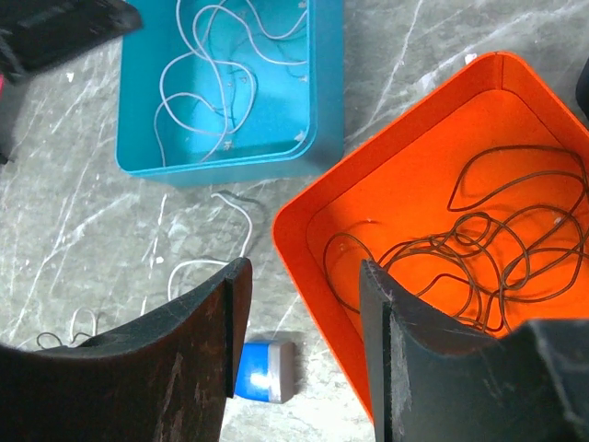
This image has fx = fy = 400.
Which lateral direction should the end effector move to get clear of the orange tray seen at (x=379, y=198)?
left
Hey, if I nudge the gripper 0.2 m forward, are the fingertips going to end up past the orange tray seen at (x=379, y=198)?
yes
